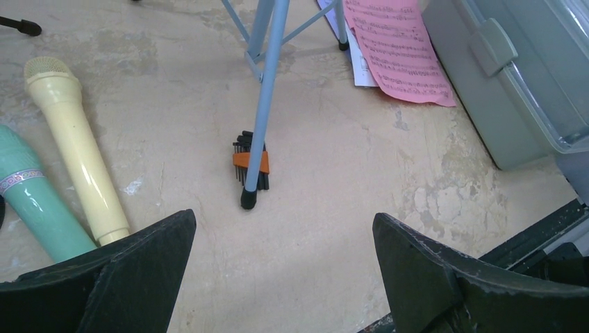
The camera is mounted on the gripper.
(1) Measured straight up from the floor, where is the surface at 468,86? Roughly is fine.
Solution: 4 cm
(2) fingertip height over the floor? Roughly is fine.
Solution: 22 cm
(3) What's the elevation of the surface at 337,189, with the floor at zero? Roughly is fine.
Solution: 0 cm
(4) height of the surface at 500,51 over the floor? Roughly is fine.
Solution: 12 cm
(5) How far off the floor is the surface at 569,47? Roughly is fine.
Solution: 19 cm
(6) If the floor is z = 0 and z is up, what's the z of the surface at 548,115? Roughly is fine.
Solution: 12 cm
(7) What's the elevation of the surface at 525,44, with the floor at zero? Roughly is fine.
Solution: 15 cm
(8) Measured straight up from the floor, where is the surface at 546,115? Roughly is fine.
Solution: 12 cm
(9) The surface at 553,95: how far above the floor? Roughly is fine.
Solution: 14 cm
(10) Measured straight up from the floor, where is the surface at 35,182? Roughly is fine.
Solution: 3 cm
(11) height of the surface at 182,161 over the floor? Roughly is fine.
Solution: 0 cm
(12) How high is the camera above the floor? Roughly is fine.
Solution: 36 cm
